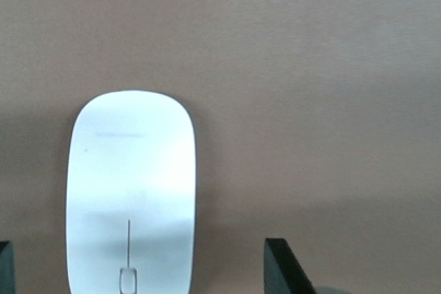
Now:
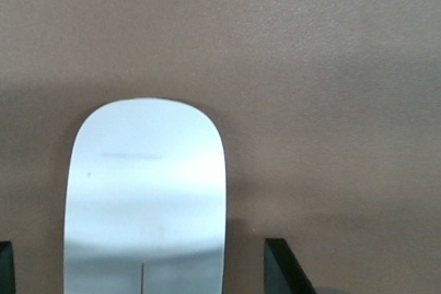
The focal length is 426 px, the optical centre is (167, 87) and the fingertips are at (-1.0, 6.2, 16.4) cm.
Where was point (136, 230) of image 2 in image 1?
[124, 193]
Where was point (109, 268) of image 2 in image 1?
[103, 226]
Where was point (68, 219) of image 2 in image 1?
[70, 186]
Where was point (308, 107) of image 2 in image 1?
[263, 97]
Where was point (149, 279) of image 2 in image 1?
[134, 235]
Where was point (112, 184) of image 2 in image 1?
[104, 158]
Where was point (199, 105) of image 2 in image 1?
[174, 96]
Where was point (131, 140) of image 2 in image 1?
[120, 123]
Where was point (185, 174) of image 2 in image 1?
[162, 150]
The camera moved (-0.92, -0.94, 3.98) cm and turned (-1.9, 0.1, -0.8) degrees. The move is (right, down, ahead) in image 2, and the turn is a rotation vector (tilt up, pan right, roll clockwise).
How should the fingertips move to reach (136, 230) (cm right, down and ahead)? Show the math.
In image 1: (124, 193)
Lens distortion: small
With the camera's turn undone = (124, 193) rotated by (1.9, -0.1, 0.8) degrees = (122, 178)
Shift in y = 178 - 230 = -52 px
Pixels from centre = 178 - 87 = 91 px
Depth = (focal length * move down - pixels from centre * move ahead) / shift = (426 * (-0.94) - 91 * 3.98) / (-52) = (-400.44 - 362.18) / (-52) = -762.62 / (-52) = 14.7 cm
Right of the camera = (x - centre x) * depth / focal length = (136 - 167) * 14.7 / 426 = -1.1 cm
Down from the camera = (y - centre y) * depth / focal length = (230 - 87) * 14.7 / 426 = 4.9 cm
Offset = (right, down, depth) - fingertips = (-1.1, 4.9, 14.7) - (-1.0, 6.2, 16.4) = (-0.1, -1.3, -1.7) cm
Between the fingers? maybe
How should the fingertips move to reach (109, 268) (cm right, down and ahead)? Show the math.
In image 1: (103, 226)
Lens distortion: small
With the camera's turn undone = (103, 226) rotated by (1.9, -0.1, 0.8) degrees = (101, 210)
Shift in y = 210 - 268 = -58 px
Pixels from centre = 210 - 87 = 123 px
Depth = (focal length * move down - pixels from centre * move ahead) / shift = (426 * (-0.94) - 123 * 3.98) / (-58) = (-400.44 - 489.54) / (-58) = -889.98 / (-58) = 15.3 cm
Right of the camera = (x - centre x) * depth / focal length = (109 - 167) * 15.3 / 426 = -2.1 cm
Down from the camera = (y - centre y) * depth / focal length = (268 - 87) * 15.3 / 426 = 6.5 cm
Offset = (right, down, depth) - fingertips = (-2.1, 6.5, 15.3) - (-1.0, 6.2, 16.4) = (-1.1, 0.3, -1.1) cm
Between the fingers? yes
